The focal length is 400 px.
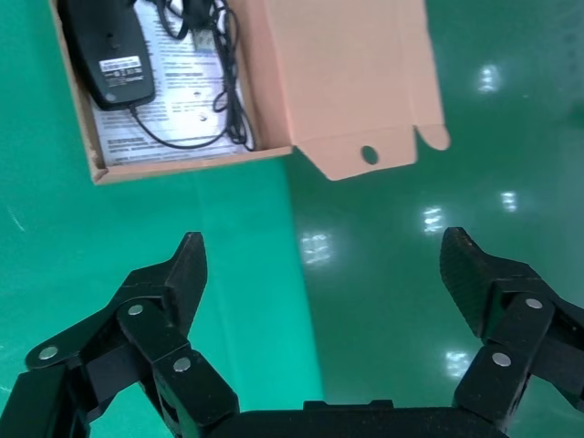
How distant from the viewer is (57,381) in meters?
0.082

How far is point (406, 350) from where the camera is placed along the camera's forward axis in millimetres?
562

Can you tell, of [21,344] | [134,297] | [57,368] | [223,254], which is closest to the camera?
[57,368]

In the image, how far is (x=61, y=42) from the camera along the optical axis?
12.66 inches

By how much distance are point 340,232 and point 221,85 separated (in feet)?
0.730

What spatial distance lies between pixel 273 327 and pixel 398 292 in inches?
8.20

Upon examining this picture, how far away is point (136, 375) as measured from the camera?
10.5 centimetres

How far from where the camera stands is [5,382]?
299 mm

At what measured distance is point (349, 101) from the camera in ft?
1.398

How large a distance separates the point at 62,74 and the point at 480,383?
0.375m

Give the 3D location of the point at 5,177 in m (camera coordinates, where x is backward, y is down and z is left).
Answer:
(-0.306, -0.032, 0.220)

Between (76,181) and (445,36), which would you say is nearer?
(76,181)

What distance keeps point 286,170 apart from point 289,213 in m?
0.049

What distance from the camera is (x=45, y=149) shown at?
0.322 meters

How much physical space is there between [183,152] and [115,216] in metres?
0.088

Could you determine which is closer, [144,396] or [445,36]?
[144,396]

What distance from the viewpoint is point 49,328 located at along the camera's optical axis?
1.040ft

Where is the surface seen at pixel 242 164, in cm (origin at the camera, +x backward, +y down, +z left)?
(-42.5, -5.8, 5.3)

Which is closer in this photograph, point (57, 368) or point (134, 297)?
point (57, 368)

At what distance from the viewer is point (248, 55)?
0.416 metres

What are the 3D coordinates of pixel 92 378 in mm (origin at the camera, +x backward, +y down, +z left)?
(-95, 38, 48)

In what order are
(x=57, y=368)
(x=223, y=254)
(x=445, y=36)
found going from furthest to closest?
1. (x=445, y=36)
2. (x=223, y=254)
3. (x=57, y=368)

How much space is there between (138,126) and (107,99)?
0.114 feet
